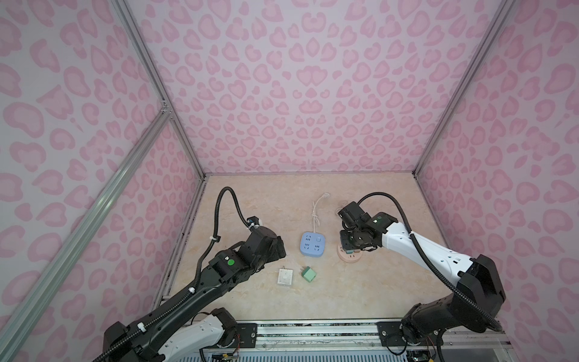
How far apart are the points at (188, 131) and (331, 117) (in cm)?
67.3
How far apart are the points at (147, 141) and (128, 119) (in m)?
0.08
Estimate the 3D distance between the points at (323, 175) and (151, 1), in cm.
94.3
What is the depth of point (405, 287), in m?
0.85
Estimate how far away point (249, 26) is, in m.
0.77
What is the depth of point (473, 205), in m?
0.89
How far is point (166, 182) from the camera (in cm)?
97.0
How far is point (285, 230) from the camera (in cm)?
100.9
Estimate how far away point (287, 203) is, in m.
1.11
